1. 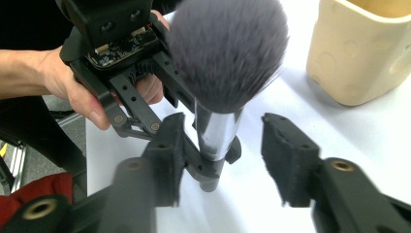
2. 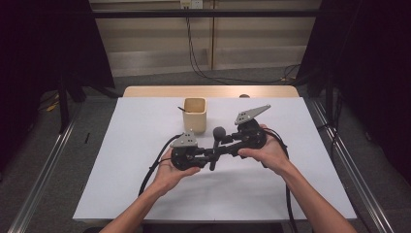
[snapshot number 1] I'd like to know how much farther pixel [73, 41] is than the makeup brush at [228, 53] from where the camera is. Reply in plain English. I'd say 0.09 m.
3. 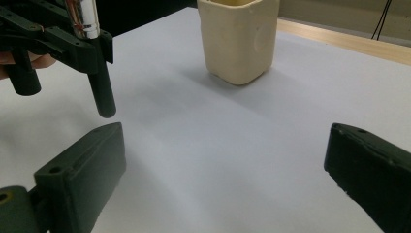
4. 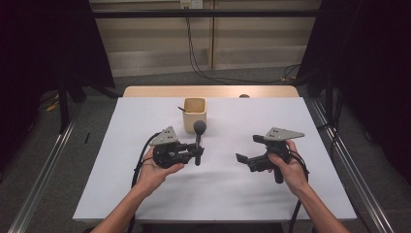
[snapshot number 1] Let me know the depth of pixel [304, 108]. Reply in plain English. 0.25 m.
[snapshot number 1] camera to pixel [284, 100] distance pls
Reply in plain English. Maybe 0.26 m.
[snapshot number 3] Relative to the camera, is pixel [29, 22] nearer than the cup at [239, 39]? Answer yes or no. yes
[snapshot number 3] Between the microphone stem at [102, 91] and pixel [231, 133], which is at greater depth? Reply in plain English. Pixel [231, 133] is the more distant one.
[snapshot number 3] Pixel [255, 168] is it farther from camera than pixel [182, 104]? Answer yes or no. no
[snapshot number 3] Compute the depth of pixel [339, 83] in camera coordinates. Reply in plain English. About 0.28 m.
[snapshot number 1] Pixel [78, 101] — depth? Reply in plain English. About 0.14 m from the camera.
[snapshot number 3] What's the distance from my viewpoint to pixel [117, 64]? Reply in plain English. It's roughly 0.39 m from the lens.
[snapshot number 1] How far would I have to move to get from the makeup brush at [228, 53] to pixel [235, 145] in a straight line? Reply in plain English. 0.08 m
